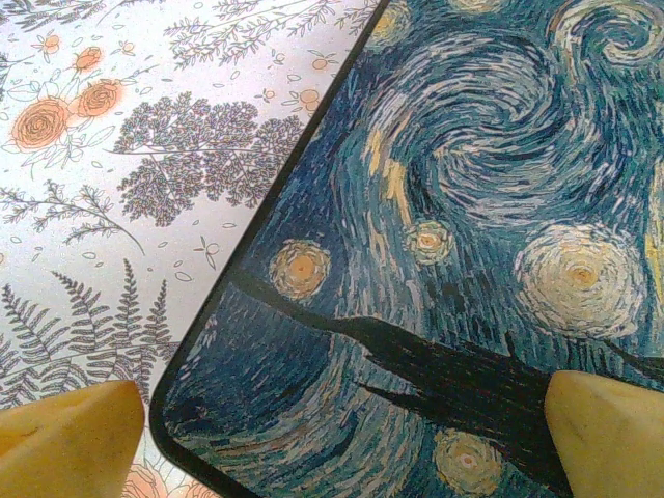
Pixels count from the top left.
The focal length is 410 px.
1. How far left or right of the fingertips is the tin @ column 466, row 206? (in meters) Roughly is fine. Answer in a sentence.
The side offset from the fingertips to the tin @ column 466, row 206 works out to 0.03 meters right.
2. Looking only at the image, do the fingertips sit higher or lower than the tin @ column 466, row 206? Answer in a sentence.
The fingertips are lower in the image.
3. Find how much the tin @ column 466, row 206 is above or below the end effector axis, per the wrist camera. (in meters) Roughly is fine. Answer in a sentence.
In the wrist view, the vertical jog that puts the tool tip in line with the tin @ column 466, row 206 is 0.03 meters up.
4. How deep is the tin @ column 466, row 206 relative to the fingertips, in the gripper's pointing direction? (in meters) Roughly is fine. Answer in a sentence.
The gripper's remaining advance to be level with the tin @ column 466, row 206 is 0.04 meters.
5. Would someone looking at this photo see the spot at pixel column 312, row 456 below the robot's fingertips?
Yes.
